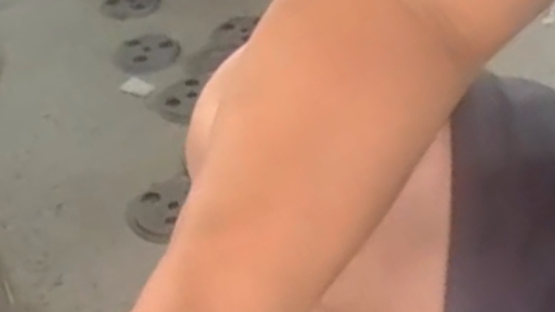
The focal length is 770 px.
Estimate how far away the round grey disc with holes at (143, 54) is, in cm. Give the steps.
Edges: (114, 63), (179, 45)
True span ≈ 13.0 cm
Apparent span = sqrt((179 - 114)^2 + (63 - 45)^2) = 67 px
Depth = focal length * true span / apparent span = 770 * 13.0 / 67 = 149.4 cm
